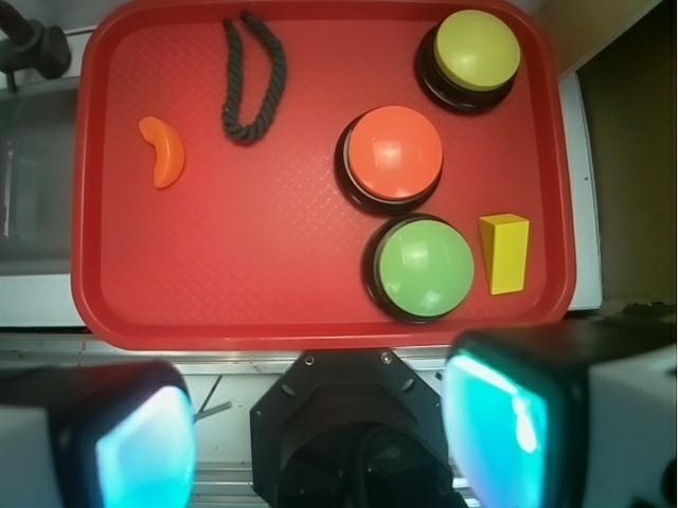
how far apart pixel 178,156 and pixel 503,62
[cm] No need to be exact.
About 27 centimeters.
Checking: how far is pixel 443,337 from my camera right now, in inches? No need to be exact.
Pixel 443,337 sits about 11 inches away.
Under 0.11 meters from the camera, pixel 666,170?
nope
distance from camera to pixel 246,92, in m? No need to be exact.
0.29 meters, roughly.
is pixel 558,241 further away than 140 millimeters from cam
yep
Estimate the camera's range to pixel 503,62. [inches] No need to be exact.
Roughly 10 inches.
